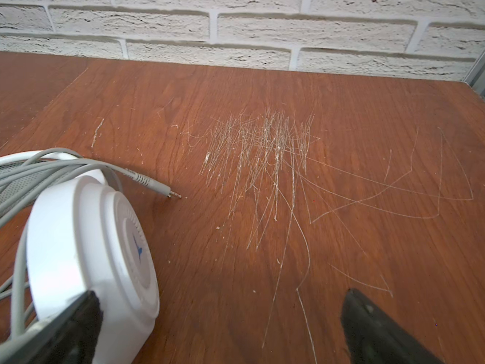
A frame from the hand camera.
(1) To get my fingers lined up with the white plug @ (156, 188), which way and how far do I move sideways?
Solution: left 2.1 in
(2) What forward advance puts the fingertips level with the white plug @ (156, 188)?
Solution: about 5.0 in
